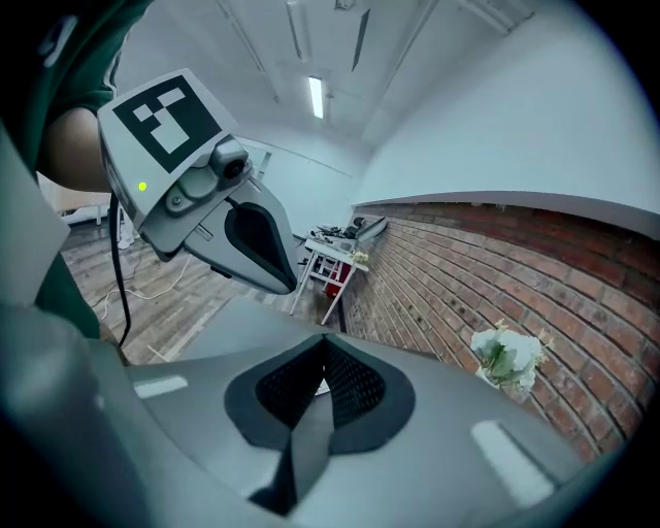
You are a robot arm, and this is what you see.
**Question:** what is distance of the point at column 265, row 120 to the camera
[inches]
**Answer:** ~127.4 inches

**Question:** Depth estimate for the point at column 408, row 221, please. [inches]
**Answer:** ~47.0 inches

**Question:** Give an estimate of the distance between the point at column 265, row 120 and the point at column 322, row 322. [inches]
**Answer:** ~195.4 inches

**Question:** Seen from the camera, which is farther off, the point at column 442, row 182 or the point at column 345, row 199?
**Answer:** The point at column 345, row 199

**Question:** Is the point at column 460, row 297 more distant from the camera than 10 inches?
**Answer:** Yes

